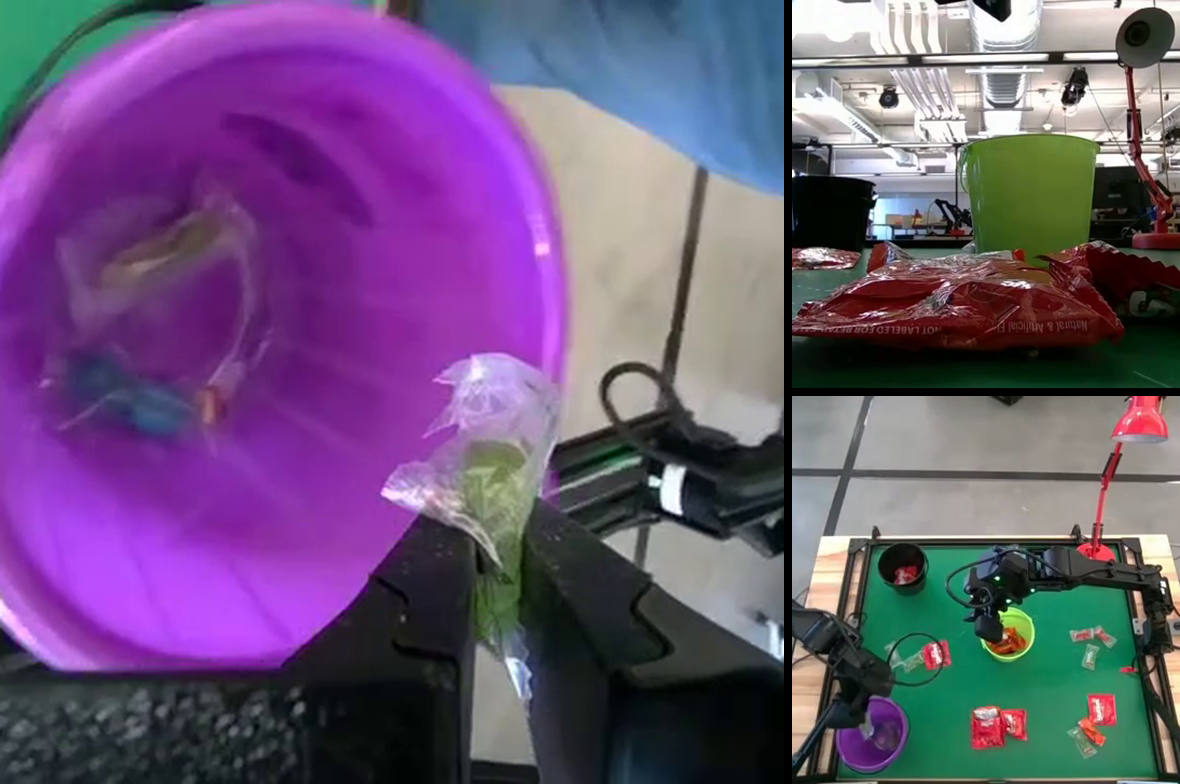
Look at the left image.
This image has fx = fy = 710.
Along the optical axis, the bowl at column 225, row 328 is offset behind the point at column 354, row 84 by 11.2 centimeters.
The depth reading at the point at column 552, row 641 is 7.3 centimeters.
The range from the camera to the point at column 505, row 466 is 10.5 centimeters.
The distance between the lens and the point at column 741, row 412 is 252.9 centimeters.
